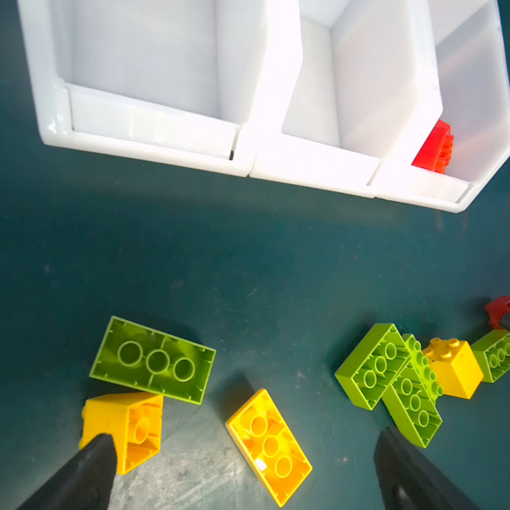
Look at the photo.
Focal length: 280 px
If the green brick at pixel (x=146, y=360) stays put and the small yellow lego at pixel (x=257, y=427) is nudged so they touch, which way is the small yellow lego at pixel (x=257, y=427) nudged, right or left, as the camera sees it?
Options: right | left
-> left
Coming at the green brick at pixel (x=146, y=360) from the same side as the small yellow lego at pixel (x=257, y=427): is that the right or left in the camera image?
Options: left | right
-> right
